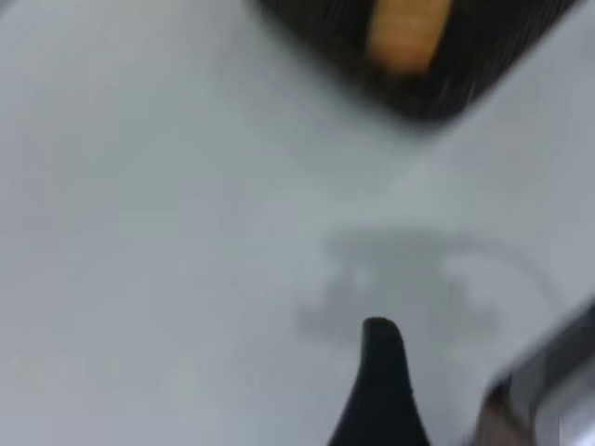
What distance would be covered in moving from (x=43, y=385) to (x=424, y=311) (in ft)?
1.172

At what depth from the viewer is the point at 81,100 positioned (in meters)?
0.528

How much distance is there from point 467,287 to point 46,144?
401 mm

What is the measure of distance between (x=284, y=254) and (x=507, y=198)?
0.196 m

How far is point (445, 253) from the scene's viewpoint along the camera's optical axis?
19.19 inches

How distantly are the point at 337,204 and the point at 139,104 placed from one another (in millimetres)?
203

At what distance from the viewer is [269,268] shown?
1.665ft

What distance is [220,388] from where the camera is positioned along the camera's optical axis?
51.5 centimetres

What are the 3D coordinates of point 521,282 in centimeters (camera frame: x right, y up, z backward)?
(18.1, -4.4, -47.9)

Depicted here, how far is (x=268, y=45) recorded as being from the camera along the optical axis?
0.507 meters

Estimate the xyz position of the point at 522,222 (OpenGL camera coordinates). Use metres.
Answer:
(0.182, 0.006, -0.479)

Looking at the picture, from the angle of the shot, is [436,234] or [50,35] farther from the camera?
[50,35]

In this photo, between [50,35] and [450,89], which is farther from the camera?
[50,35]

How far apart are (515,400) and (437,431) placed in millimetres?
70

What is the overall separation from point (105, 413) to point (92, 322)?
3.34 inches

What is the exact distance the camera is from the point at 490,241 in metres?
0.483

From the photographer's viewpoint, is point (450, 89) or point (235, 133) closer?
point (450, 89)

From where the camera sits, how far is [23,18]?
53.4 cm

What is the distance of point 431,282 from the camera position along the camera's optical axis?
0.489 m

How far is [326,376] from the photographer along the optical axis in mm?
502

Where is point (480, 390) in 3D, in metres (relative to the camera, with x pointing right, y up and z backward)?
(0.149, -0.136, -0.485)
